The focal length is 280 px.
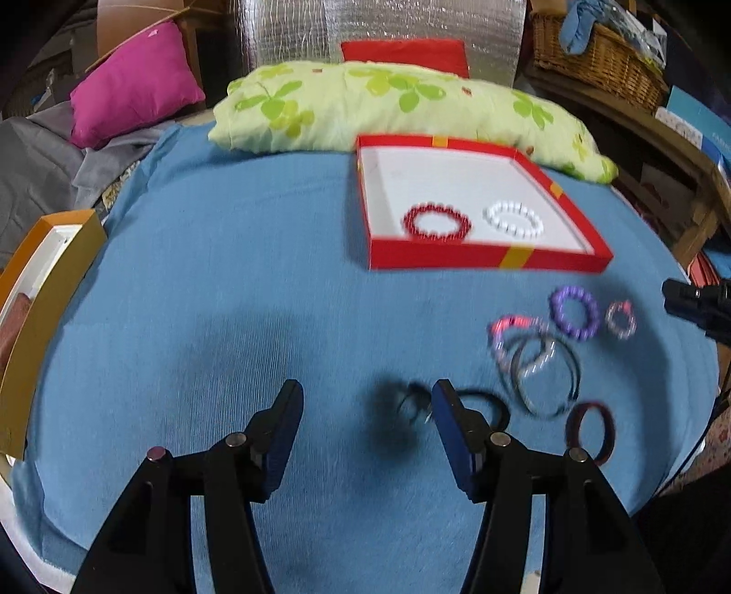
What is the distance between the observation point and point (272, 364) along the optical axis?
17.1 centimetres

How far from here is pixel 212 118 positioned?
44.9 cm

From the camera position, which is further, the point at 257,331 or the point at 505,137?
the point at 505,137

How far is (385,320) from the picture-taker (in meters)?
0.19

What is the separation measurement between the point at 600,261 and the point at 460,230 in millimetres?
161

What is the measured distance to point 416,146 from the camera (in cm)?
36.8

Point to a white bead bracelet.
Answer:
(515, 219)

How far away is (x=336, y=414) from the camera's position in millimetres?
154

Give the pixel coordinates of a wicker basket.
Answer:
[598, 50]

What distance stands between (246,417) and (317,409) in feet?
0.15

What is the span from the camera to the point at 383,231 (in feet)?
0.81

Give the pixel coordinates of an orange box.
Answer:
(50, 283)

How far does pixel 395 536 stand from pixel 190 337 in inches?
7.51

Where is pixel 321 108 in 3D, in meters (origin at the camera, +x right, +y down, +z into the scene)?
(-0.063, -0.294, 0.321)

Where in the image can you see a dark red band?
(591, 432)

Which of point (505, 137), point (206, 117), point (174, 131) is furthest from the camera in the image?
point (206, 117)

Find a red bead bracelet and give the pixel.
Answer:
[436, 221]

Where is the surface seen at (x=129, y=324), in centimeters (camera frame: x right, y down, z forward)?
(-21.3, 1.0, 18.8)

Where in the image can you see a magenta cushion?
(132, 82)

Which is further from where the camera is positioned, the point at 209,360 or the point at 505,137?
the point at 505,137

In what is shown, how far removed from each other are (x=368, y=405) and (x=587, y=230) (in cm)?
31.3

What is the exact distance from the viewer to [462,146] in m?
0.36

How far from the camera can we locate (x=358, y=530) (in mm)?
117
